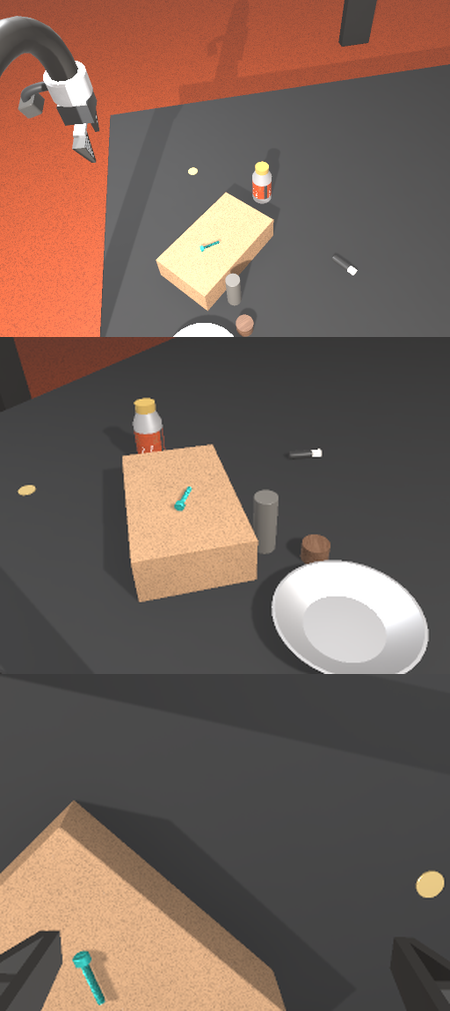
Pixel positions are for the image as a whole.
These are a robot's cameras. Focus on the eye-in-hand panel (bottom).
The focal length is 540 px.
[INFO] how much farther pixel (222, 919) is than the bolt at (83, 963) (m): 0.08
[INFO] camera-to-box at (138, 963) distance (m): 0.39
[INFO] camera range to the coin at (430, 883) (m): 0.45
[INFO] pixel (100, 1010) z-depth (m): 0.40
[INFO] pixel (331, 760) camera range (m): 0.41
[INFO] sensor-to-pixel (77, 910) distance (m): 0.37
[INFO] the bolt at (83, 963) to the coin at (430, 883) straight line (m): 0.28
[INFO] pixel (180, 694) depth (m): 0.38
